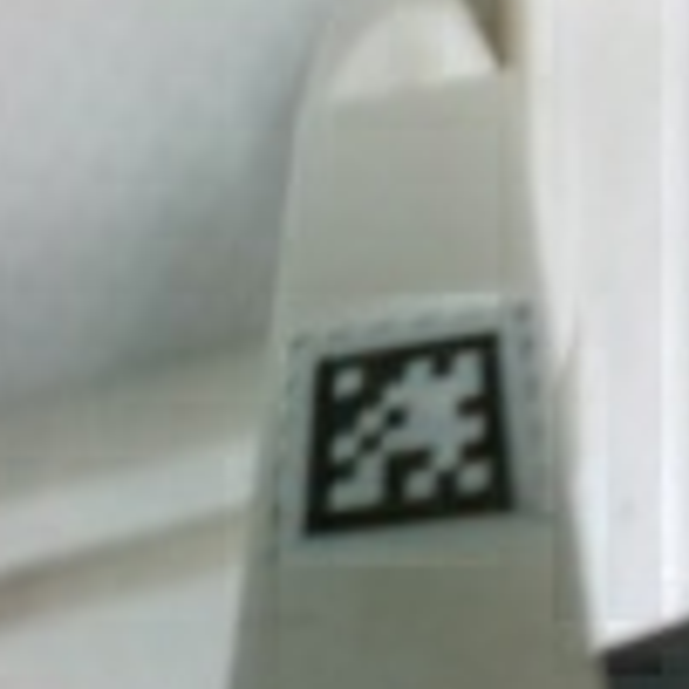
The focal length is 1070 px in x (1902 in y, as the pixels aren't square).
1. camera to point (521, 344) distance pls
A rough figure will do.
Looks like 12 cm.
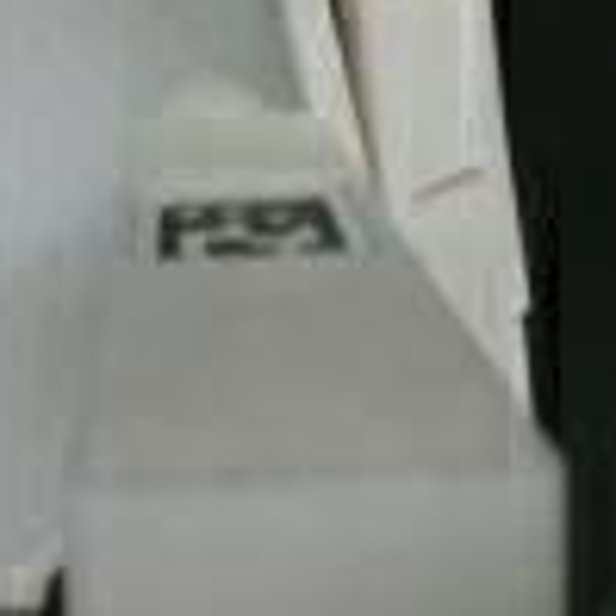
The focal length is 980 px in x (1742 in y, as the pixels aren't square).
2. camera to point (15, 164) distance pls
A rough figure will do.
Looks like 18 cm.
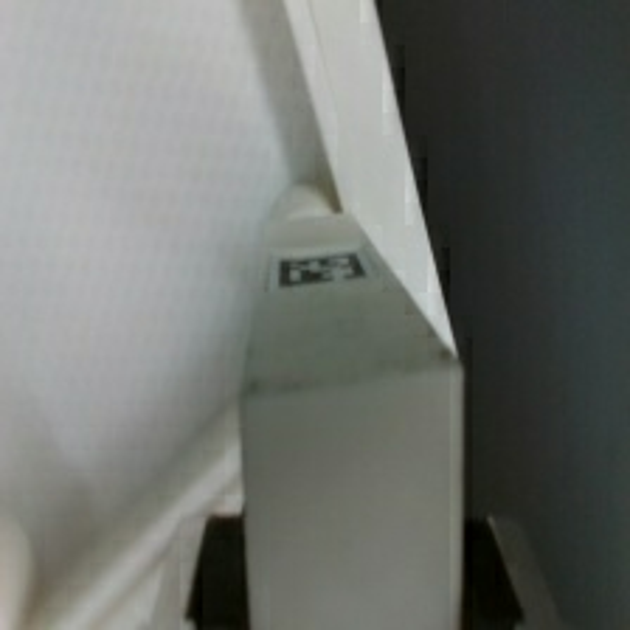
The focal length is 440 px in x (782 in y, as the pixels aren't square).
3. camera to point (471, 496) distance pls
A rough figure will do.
Looks like 23 cm.
